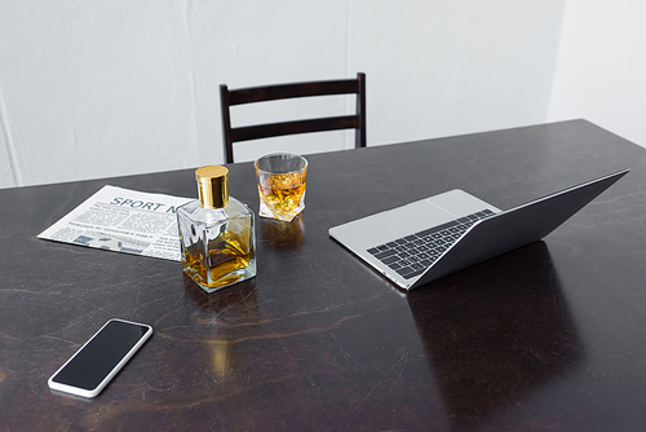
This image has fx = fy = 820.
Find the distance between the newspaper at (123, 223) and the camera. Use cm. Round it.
123cm
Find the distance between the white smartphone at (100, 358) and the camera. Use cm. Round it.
97cm
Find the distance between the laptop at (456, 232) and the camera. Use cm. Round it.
121cm
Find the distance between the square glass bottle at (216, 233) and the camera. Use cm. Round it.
106cm
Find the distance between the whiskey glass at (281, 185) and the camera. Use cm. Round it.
123cm
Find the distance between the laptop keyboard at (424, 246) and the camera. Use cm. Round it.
117cm
